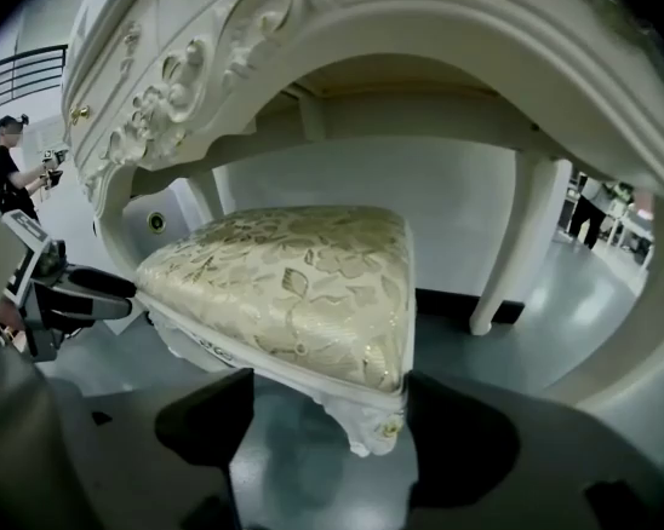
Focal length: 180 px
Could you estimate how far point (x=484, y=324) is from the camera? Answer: ~45.8 centimetres.
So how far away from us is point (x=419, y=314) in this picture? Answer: ~60.5 centimetres.
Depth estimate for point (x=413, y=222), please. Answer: ~47.8 centimetres.
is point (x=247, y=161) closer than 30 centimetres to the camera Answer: No.
